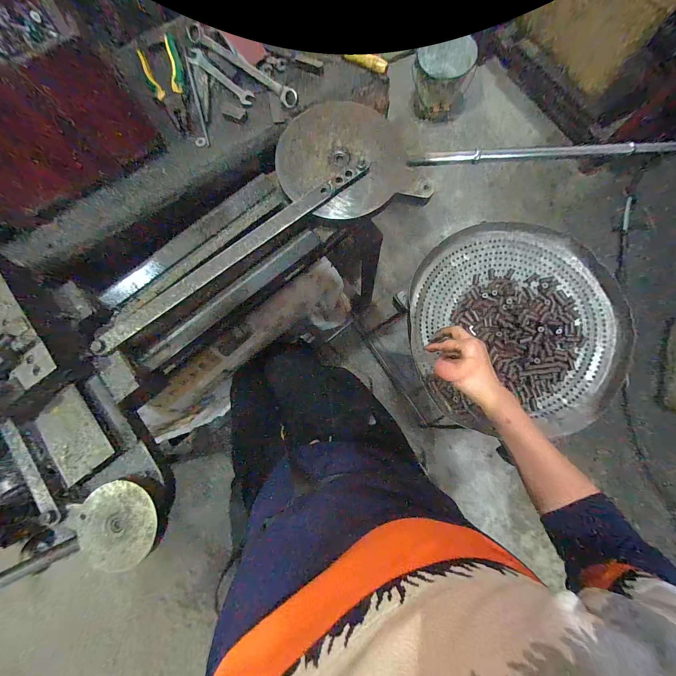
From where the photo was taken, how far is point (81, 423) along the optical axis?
0.37m

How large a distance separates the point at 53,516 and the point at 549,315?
817 mm

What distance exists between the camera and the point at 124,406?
39.0 cm

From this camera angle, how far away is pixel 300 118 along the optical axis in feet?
1.45

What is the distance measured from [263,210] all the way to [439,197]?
117.1 centimetres

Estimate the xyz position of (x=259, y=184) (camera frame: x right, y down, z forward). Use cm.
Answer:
(-12.6, -24.6, 45.6)

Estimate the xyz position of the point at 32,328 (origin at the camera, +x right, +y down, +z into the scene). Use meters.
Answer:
(-0.390, -0.013, 0.363)

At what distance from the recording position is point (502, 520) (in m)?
1.17

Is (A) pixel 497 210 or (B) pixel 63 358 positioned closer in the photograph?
(B) pixel 63 358

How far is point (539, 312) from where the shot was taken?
54.0cm

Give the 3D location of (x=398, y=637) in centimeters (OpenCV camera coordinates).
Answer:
(3.6, 17.7, 16.7)

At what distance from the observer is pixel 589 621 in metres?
0.17

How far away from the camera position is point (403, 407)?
1.853ft

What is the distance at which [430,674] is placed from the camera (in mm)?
148

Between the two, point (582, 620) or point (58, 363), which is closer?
point (582, 620)

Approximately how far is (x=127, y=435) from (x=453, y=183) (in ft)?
5.01

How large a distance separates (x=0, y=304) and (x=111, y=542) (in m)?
0.33

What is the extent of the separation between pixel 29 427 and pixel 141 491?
7.10 inches

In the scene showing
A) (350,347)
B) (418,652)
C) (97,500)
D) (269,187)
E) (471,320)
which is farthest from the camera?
(350,347)

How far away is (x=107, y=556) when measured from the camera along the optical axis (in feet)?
1.09

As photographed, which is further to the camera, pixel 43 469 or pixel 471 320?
pixel 471 320

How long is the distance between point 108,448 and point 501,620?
45.2 centimetres

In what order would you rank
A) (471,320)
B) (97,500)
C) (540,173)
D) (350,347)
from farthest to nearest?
1. (540,173)
2. (350,347)
3. (471,320)
4. (97,500)
